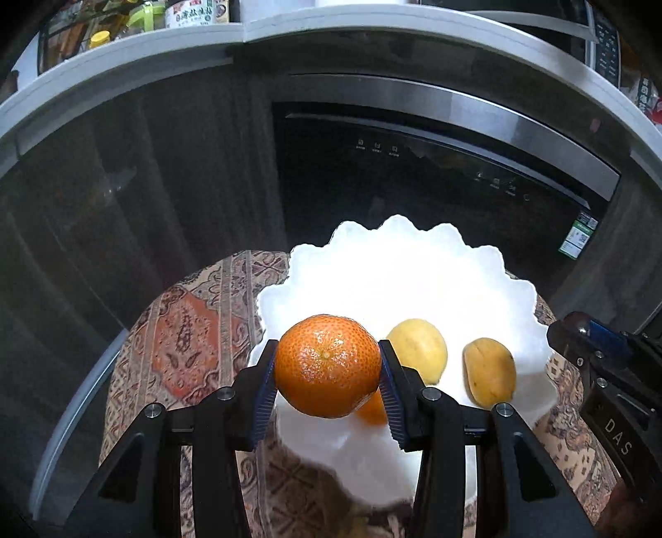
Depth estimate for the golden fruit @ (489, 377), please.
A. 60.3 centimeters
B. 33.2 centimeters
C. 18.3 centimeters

C.

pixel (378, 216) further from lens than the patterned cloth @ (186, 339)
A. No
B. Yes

B.

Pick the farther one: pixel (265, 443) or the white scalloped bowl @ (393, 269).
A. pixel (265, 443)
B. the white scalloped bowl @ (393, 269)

B.

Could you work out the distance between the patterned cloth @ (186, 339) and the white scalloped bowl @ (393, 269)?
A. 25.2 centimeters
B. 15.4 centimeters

A.

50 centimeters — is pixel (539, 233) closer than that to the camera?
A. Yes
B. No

A.

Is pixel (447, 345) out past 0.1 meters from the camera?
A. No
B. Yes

B.

